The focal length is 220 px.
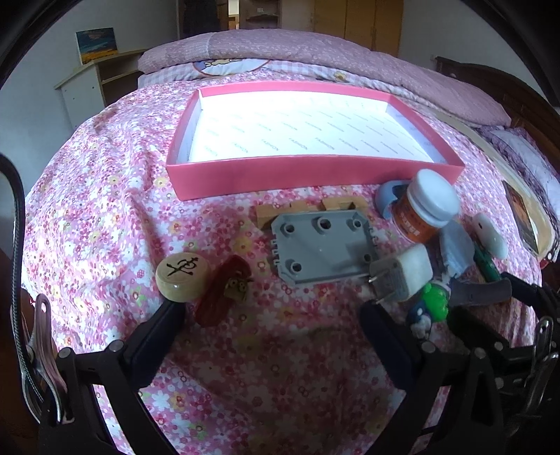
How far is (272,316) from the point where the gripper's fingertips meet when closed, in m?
0.023

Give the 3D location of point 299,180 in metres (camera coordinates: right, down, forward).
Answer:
(0.020, -0.041, 0.147)

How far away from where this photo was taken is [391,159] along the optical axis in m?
0.134

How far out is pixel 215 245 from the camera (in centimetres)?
13.1

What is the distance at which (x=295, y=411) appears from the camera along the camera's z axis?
0.080 metres

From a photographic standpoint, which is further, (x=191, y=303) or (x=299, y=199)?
(x=299, y=199)

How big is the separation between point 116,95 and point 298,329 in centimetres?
152.3

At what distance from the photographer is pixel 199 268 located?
0.355 feet

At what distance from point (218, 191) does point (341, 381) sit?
14.2 cm

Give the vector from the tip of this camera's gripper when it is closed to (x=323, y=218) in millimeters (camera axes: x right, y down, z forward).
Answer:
(33, -48, 1)

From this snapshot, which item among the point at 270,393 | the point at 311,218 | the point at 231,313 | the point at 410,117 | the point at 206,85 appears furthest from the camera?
the point at 206,85

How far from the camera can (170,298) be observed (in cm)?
9.7

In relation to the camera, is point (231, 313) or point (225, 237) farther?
point (225, 237)

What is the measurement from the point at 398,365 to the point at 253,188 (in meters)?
0.136

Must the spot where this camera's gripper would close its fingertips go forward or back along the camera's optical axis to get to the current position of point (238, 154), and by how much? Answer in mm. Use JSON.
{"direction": "forward", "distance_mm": 43}

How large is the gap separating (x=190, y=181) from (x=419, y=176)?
155mm

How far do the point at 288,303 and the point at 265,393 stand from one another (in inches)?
1.97

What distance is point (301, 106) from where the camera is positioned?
0.235 meters

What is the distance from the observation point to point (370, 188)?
160 mm

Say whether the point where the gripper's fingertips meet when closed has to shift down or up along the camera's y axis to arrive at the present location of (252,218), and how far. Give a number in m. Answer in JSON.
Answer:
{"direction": "up", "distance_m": 0.049}

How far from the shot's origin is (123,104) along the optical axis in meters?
0.306

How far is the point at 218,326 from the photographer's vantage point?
0.341 ft

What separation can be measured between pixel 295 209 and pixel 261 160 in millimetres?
39

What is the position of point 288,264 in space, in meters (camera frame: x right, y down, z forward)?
(0.010, 0.014, 0.120)

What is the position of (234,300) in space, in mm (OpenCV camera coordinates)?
(-19, 32, 108)

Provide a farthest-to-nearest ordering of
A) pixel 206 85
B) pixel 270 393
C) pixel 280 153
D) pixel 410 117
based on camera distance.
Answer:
pixel 206 85 > pixel 410 117 > pixel 280 153 > pixel 270 393

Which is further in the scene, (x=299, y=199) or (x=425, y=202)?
(x=299, y=199)
